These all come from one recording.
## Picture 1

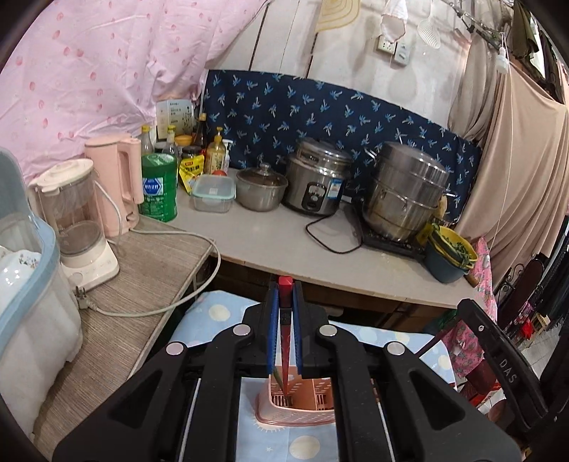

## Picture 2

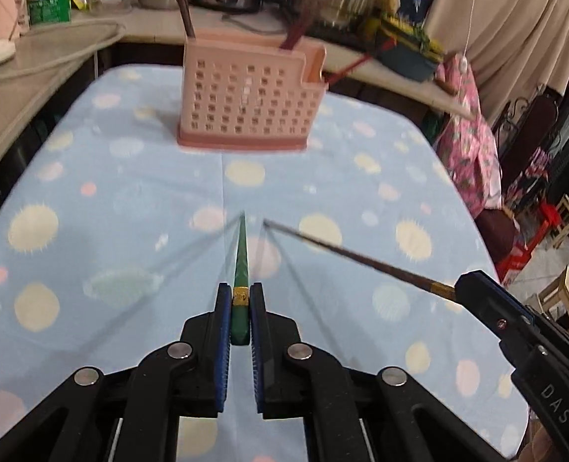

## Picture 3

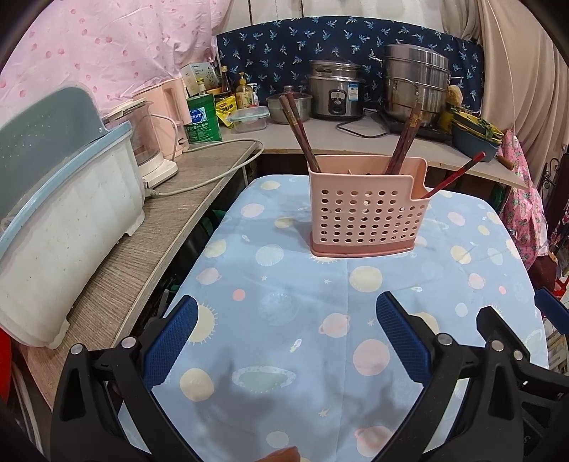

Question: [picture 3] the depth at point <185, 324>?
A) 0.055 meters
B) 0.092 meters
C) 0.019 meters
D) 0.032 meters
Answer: B

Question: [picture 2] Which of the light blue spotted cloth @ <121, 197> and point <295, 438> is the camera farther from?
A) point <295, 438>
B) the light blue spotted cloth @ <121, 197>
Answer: B

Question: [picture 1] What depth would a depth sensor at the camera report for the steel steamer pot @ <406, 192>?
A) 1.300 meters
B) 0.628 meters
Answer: B

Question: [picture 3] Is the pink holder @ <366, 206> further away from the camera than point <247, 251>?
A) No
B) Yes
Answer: A

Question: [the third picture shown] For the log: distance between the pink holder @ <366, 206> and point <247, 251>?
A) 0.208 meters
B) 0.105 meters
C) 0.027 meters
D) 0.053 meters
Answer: A

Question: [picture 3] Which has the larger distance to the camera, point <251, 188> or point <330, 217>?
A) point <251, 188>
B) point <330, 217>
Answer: A

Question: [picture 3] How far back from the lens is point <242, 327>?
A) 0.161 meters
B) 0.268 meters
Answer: B

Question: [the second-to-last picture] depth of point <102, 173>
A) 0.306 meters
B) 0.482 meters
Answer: A

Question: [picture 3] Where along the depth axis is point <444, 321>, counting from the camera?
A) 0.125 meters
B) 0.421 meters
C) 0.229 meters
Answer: C

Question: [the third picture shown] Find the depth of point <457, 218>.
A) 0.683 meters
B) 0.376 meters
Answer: B

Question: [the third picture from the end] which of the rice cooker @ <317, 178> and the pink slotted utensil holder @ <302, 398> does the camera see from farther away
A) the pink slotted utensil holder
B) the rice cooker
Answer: B

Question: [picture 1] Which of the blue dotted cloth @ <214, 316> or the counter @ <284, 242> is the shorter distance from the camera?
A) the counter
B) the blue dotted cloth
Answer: B

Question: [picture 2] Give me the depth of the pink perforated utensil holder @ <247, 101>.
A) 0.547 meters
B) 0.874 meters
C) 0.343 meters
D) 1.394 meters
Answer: C

